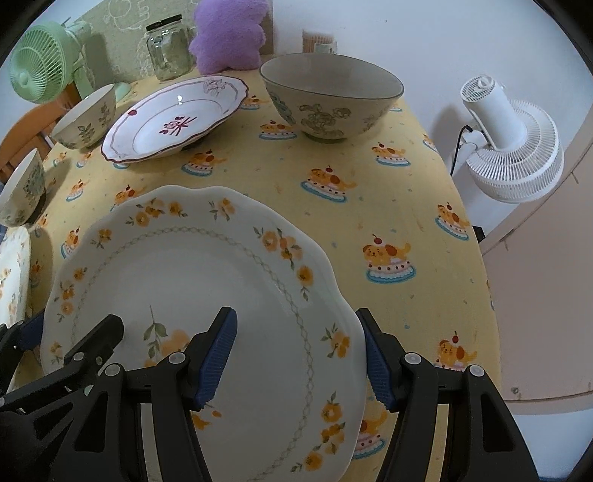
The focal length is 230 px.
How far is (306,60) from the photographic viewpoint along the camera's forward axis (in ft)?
0.627

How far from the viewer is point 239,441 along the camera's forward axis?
0.087 m

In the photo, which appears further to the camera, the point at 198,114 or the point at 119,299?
the point at 198,114

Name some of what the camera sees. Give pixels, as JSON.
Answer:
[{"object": "white fan", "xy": [515, 153]}]

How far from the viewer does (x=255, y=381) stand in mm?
106

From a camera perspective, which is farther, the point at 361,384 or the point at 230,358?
the point at 230,358

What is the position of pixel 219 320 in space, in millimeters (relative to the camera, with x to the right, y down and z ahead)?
(-36, 36, 99)

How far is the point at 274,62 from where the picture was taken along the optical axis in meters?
0.175

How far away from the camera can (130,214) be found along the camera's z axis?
0.129 m

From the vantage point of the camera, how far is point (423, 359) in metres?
0.068

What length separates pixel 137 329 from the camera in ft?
0.379

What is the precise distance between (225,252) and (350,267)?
0.080 meters

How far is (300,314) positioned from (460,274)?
13.1 cm

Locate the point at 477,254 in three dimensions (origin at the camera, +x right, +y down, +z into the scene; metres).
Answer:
(0.156, 0.010, 0.157)

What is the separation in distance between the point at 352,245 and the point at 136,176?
0.217 m

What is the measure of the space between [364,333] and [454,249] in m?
0.124

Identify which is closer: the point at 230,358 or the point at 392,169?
the point at 230,358

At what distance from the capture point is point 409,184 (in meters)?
0.189
